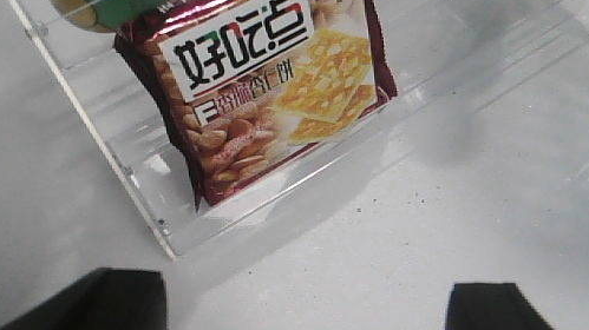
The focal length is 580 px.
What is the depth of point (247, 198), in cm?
36.6
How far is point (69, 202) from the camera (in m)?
0.368
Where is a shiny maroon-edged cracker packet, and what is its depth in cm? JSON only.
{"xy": [260, 64], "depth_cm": 30.2}
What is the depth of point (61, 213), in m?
0.364
